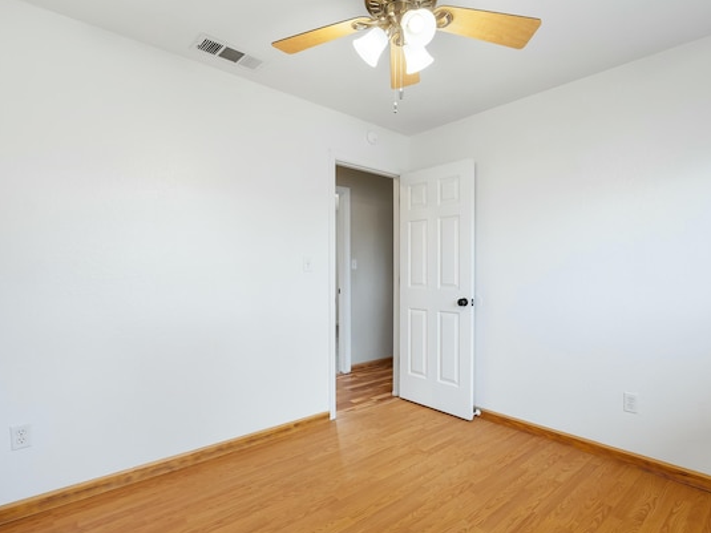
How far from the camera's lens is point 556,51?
6.96ft

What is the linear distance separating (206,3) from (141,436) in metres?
2.29

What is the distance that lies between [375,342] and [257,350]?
2320mm

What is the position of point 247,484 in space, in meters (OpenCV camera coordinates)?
(-0.59, 1.21, 2.14)

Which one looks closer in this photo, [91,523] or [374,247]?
[91,523]

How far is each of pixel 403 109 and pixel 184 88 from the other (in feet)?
5.06

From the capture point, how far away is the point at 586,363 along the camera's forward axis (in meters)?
2.42

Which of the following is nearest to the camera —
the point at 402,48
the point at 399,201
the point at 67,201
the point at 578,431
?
the point at 402,48

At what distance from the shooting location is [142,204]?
2235mm

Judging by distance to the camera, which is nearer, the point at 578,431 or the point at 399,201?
the point at 578,431

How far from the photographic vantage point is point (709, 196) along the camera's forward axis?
6.40 feet

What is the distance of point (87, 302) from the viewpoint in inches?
81.6

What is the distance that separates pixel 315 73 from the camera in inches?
97.6

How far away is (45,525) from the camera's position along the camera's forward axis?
72.4 inches

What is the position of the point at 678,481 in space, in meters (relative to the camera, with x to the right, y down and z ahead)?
(1.81, 1.20, 2.00)

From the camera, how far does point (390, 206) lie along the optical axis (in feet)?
15.9

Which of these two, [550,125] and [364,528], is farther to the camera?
[550,125]

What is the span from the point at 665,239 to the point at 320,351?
2.38 m

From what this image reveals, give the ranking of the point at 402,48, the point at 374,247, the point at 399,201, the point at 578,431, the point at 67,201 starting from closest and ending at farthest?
the point at 402,48, the point at 67,201, the point at 578,431, the point at 399,201, the point at 374,247

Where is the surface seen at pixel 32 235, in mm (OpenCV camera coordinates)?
(-1554, -147, 1947)

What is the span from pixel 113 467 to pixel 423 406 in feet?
7.25

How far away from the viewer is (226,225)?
2.53 meters

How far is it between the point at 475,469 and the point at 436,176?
2.20 m
